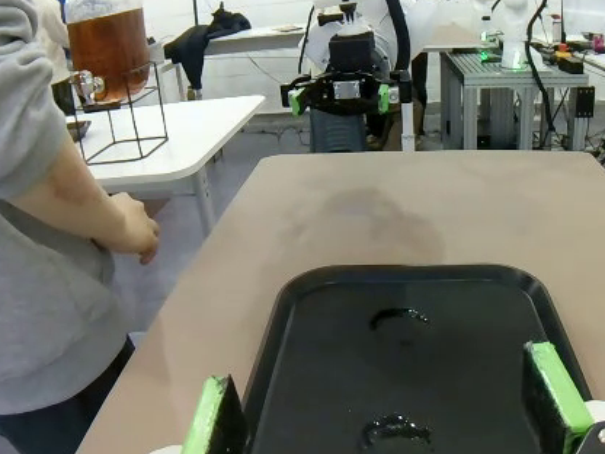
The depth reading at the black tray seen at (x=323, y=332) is 48.2 cm.
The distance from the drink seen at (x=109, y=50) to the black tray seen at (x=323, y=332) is 71.6 cm.
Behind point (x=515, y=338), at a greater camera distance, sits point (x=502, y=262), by 12.0 cm.
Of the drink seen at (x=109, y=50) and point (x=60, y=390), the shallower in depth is point (x=60, y=390).
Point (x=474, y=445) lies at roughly 34.2 cm from the camera.
